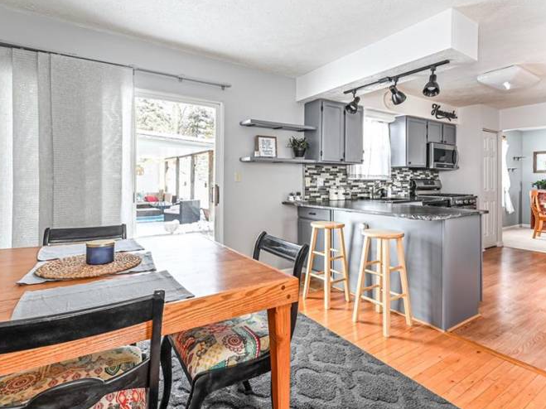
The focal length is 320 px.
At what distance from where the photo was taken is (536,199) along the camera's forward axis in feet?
21.9

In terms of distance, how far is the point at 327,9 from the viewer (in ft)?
8.18

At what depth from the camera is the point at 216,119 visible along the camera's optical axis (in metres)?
3.59

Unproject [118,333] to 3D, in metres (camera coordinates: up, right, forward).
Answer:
(-0.37, -0.45, 0.95)

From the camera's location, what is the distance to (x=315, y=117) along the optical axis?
4056mm

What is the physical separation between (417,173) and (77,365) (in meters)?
5.58

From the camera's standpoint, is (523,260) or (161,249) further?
(523,260)

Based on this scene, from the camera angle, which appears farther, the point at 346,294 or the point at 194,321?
the point at 346,294

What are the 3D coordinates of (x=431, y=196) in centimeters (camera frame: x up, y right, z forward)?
(13, 252, 510)

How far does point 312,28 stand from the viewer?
281 centimetres

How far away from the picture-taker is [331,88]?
3578mm

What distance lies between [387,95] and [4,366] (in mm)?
4796

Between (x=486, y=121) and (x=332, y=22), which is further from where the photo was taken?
(x=486, y=121)

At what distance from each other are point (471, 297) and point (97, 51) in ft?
12.8

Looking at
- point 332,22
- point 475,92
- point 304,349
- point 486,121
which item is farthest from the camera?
point 486,121

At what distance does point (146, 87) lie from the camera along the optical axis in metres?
3.15

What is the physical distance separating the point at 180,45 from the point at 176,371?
288 cm

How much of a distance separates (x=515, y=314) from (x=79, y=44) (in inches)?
178

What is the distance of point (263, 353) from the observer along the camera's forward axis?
136cm

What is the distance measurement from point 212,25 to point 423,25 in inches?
69.4

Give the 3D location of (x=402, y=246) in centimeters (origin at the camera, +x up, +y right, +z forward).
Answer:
(-34, 105, 259)

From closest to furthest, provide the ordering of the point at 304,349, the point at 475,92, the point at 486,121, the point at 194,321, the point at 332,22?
the point at 194,321, the point at 304,349, the point at 332,22, the point at 475,92, the point at 486,121

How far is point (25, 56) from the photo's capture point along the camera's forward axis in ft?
8.52
